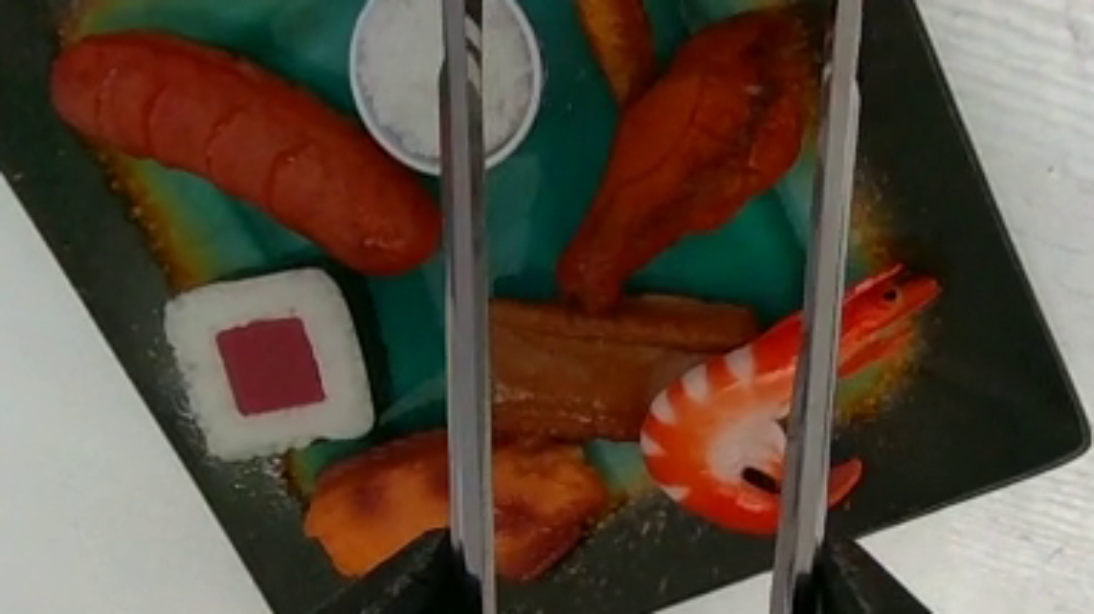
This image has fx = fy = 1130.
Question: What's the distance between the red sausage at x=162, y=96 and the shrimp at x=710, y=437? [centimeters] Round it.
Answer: Straight line: 14 centimeters.

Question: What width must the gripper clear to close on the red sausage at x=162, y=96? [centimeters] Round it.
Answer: The red sausage at x=162, y=96: about 3 centimeters.

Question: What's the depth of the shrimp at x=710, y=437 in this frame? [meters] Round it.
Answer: That's 0.25 meters.

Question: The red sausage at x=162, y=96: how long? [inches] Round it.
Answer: It comes to about 4 inches.

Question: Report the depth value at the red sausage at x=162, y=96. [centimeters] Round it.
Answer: Approximately 24 centimeters.

